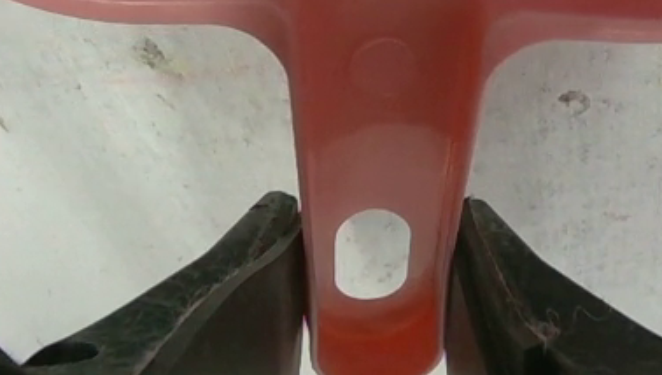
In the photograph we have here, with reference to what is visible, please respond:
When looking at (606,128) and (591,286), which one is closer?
(606,128)

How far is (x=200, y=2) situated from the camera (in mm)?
94

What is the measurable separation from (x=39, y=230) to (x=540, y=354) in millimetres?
157

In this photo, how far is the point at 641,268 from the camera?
0.179 metres

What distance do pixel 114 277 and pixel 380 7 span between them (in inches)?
5.28

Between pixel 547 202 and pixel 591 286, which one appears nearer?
pixel 547 202

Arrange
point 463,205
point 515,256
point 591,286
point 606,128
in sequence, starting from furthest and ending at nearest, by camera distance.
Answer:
1. point 591,286
2. point 606,128
3. point 463,205
4. point 515,256

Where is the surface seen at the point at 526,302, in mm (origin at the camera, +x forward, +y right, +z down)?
(88, 23, 13)

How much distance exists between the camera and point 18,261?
207mm

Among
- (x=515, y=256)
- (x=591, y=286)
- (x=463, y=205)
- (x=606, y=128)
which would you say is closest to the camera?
(x=515, y=256)

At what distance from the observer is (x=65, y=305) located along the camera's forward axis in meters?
0.222

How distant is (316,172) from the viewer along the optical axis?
114mm

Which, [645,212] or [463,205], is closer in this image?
[463,205]

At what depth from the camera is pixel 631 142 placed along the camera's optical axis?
14.9 cm

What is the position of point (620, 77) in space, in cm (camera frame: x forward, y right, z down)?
(13.7, 5.4, -2.0)

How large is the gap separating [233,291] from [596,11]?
0.187 ft

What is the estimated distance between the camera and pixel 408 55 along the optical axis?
0.334 feet

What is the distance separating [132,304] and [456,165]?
0.158 ft

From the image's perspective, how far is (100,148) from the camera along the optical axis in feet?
0.558

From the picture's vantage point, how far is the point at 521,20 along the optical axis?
0.305ft

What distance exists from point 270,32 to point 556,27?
1.45 inches

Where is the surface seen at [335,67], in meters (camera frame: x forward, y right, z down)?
(0.103, 0.001, -0.016)

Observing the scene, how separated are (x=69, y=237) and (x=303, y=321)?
88 mm
